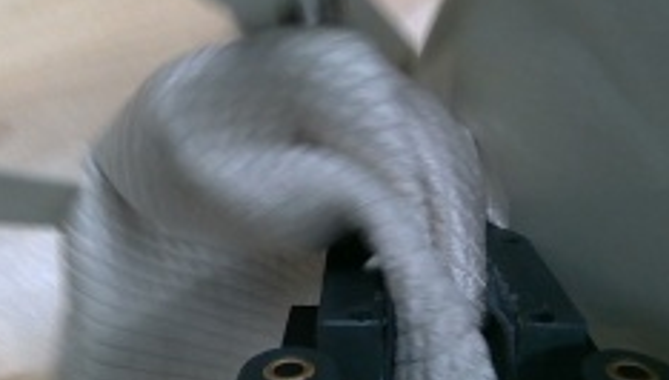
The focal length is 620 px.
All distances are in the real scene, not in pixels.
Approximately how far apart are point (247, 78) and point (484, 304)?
71 millimetres

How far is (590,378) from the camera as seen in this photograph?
0.069 meters

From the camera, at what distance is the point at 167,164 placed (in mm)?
128

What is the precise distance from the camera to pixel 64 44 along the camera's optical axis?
0.603ft

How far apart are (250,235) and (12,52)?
10.7 cm

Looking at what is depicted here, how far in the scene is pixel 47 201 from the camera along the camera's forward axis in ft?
0.550

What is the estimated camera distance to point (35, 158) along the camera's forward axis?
0.563 feet

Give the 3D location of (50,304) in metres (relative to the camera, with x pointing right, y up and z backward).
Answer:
(-0.072, -0.029, -0.159)

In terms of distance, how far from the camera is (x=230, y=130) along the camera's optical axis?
127 mm

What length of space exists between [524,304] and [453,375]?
13 mm

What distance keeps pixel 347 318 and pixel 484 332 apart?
2.1cm

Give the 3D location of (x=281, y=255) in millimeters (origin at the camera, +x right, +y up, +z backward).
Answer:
(-10, -13, -118)

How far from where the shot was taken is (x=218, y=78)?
0.133 meters

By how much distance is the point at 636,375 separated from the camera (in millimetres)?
71

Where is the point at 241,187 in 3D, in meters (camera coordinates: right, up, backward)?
(-0.018, 0.000, -0.120)

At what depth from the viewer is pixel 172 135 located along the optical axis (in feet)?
0.420
